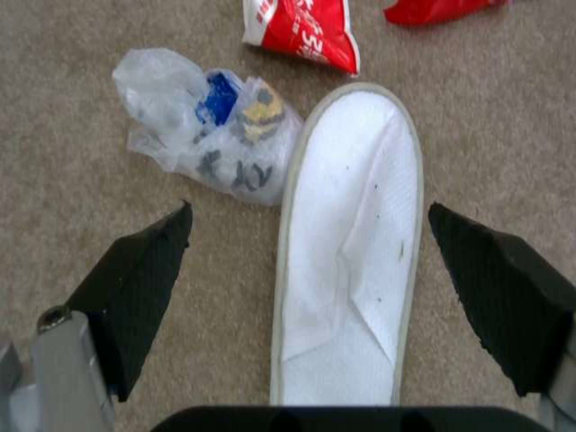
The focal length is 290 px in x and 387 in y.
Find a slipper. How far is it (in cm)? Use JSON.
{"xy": [351, 251], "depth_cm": 20.1}
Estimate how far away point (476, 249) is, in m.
0.09
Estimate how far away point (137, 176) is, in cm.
25.9
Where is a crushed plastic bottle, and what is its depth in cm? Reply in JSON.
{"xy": [210, 131], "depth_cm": 22.0}
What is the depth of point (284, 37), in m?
0.25
